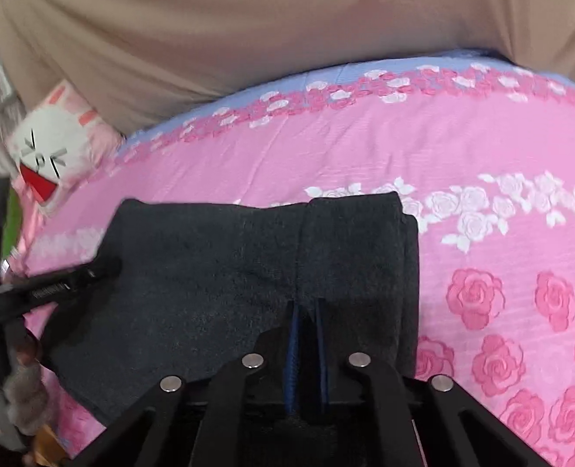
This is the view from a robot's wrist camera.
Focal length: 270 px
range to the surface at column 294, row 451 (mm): 93
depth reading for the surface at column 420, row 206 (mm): 181
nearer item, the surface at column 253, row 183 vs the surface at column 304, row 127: surface at column 253, row 183
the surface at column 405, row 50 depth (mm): 343
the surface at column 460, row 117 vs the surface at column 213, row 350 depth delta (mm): 79
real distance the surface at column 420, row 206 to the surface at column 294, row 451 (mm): 177
